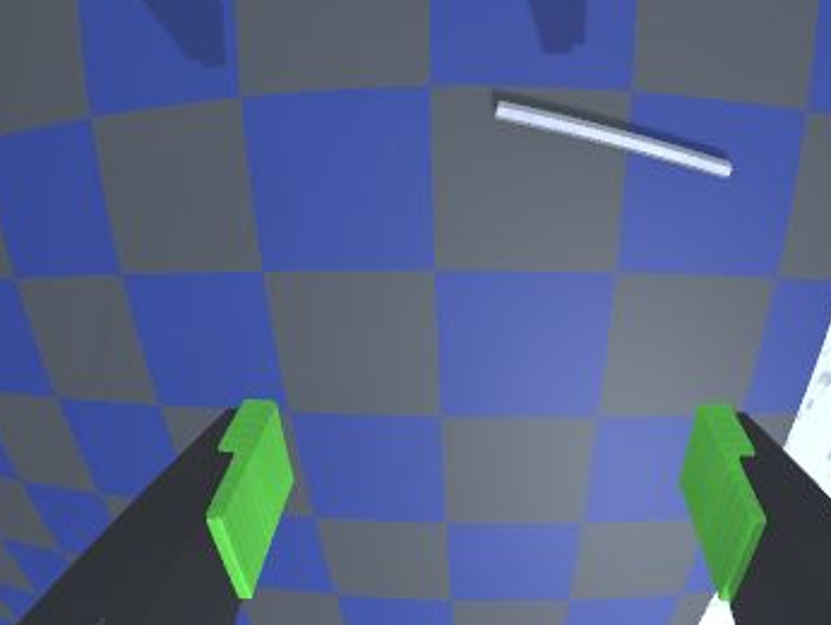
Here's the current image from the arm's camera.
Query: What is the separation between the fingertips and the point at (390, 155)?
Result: The gap is 8.8 cm.
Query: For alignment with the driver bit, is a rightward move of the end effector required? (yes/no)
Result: yes
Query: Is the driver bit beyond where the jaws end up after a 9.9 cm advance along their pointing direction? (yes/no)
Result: no
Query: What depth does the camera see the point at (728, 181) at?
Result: About 16.0 cm.
